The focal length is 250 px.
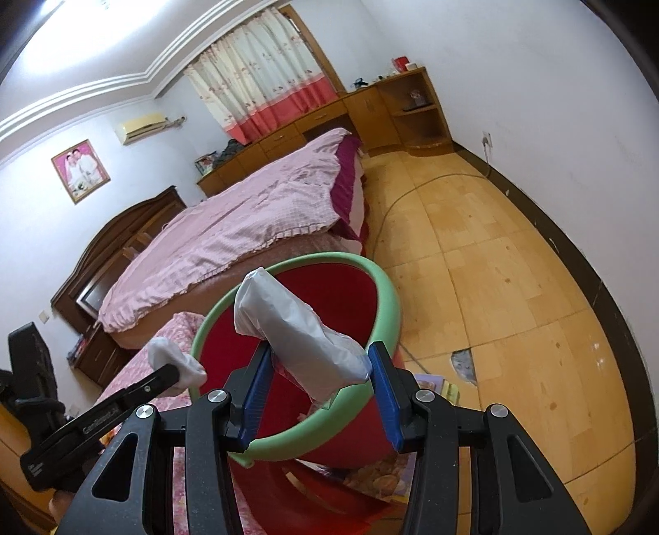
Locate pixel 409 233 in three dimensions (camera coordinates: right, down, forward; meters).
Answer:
(0.446, -0.251, 1.265)

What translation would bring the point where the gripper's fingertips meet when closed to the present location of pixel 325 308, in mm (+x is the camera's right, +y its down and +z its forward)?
(1, 0, 225)

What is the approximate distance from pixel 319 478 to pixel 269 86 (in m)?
3.62

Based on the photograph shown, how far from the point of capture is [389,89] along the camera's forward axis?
181.2 centimetres

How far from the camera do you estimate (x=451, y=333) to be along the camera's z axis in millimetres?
748

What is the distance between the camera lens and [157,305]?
1.01 m

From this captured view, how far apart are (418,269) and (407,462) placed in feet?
2.83

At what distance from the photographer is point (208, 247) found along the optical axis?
91.9 centimetres

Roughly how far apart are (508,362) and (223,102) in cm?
377.1

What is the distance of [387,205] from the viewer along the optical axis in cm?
160.7

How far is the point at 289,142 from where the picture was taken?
2.69m

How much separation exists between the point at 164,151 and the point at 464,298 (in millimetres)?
3739

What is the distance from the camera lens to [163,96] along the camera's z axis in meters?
2.53

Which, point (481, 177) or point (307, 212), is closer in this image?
point (307, 212)

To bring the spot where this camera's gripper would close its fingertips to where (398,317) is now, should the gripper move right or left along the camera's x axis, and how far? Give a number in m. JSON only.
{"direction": "right", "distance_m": 0.056}

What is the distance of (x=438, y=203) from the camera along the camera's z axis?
1354 mm

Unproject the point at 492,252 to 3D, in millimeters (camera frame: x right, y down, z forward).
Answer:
(707, -125, 895)

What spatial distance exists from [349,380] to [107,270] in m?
2.58

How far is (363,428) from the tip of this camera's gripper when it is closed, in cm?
12.9

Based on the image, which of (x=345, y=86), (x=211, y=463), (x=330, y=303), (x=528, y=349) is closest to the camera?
(x=211, y=463)

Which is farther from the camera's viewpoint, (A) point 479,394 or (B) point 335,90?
(B) point 335,90

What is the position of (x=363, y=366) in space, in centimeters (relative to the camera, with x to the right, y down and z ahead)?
(1.6, 3.3, 9.5)

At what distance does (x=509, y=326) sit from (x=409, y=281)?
46.6cm

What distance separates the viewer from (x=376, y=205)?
1.68 meters

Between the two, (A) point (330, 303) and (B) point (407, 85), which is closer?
(A) point (330, 303)

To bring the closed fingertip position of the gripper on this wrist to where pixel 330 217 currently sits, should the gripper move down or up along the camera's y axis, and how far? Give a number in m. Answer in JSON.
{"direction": "up", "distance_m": 0.218}

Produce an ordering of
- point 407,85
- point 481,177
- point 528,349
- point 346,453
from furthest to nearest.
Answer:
1. point 407,85
2. point 481,177
3. point 528,349
4. point 346,453
